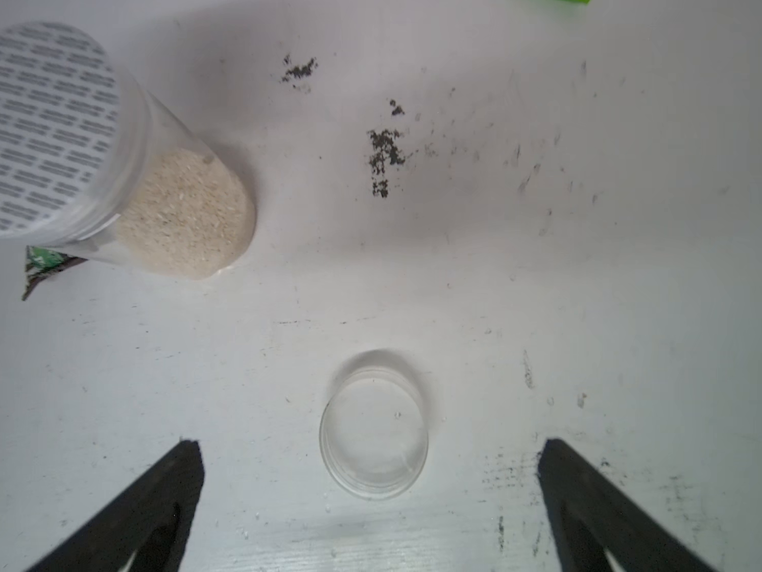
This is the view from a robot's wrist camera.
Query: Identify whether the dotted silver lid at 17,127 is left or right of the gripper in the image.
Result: Left.
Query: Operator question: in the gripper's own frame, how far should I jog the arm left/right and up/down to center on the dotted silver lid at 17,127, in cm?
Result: 13.4 cm left and 7.2 cm up.
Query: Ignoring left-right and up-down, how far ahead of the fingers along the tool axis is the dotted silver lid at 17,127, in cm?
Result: 7.2 cm.
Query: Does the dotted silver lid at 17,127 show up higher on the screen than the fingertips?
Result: Yes.
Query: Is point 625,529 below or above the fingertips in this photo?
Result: Below.
